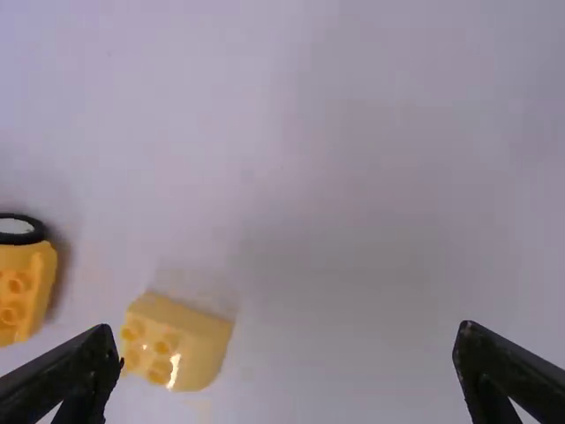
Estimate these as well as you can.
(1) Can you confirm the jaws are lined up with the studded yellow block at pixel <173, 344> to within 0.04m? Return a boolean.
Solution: false
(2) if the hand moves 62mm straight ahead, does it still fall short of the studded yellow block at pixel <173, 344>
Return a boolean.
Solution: false
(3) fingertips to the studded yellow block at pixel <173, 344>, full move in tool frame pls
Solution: left by 0.049m / down by 0.044m / forward by 0.042m
